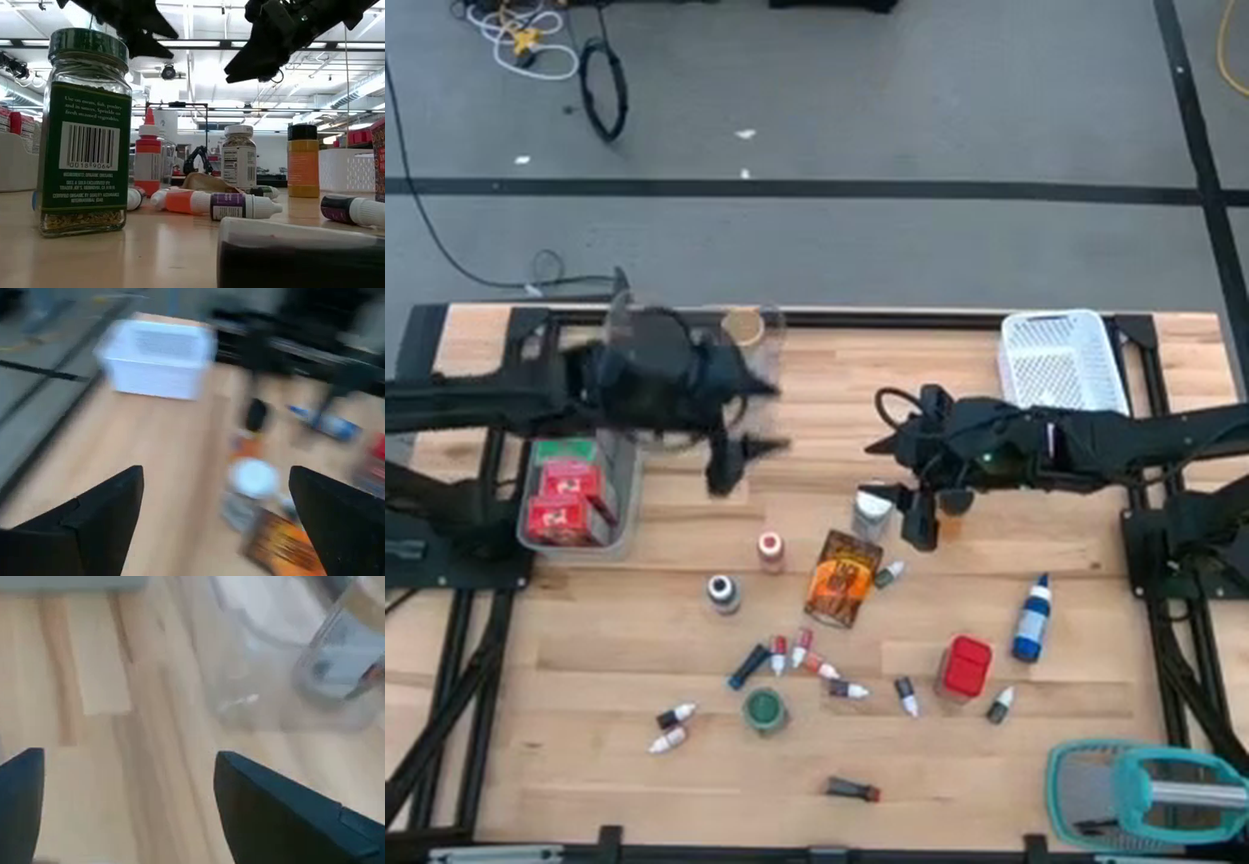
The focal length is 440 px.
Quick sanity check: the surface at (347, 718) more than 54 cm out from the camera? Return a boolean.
False
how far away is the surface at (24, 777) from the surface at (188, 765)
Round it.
26 cm
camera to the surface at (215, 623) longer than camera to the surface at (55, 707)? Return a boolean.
True
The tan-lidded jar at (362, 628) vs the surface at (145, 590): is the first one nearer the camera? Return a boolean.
True
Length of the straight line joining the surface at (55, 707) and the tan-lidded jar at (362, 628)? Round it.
24 cm
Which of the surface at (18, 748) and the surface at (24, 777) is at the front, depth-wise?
The surface at (24, 777)
